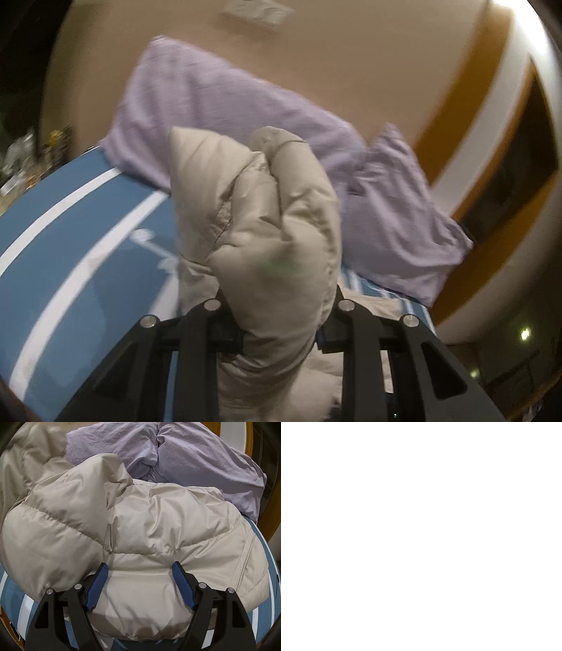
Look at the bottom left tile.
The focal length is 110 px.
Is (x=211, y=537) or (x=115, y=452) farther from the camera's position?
(x=115, y=452)

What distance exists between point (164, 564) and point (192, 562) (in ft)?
0.108

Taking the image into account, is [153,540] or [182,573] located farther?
[153,540]

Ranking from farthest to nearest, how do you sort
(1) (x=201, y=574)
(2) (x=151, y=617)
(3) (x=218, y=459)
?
(3) (x=218, y=459) > (1) (x=201, y=574) > (2) (x=151, y=617)

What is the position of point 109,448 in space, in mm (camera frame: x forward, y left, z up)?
(292, 116, 328)

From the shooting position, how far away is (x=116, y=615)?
79 mm

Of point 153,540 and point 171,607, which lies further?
point 153,540

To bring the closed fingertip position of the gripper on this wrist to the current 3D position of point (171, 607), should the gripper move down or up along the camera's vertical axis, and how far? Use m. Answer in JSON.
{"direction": "down", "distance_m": 0.029}

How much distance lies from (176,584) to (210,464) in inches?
15.48

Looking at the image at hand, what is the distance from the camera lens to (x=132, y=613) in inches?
3.19

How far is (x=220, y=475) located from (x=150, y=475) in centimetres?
27.4

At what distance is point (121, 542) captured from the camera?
0.386 feet

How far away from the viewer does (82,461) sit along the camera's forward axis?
1.011 ft

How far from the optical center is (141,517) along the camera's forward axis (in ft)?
0.395

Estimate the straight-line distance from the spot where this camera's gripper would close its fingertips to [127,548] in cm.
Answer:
3.0

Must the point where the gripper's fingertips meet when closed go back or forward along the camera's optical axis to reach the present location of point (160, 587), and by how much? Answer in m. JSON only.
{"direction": "back", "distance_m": 0.031}

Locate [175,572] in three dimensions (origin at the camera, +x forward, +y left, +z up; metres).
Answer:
(0.104, -0.036, -0.036)

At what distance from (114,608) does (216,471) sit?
1.472ft

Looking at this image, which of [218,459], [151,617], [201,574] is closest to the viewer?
[151,617]

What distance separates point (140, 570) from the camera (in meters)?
0.115

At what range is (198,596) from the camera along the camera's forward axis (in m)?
0.063

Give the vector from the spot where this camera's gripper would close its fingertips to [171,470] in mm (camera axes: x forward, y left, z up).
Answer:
(191, -108, 270)

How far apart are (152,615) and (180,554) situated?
0.231 ft

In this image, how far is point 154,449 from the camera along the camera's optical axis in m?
0.309

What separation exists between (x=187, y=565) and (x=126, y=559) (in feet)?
0.228

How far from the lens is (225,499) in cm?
30.5

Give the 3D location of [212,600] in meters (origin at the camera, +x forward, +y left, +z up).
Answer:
(0.052, -0.049, -0.043)
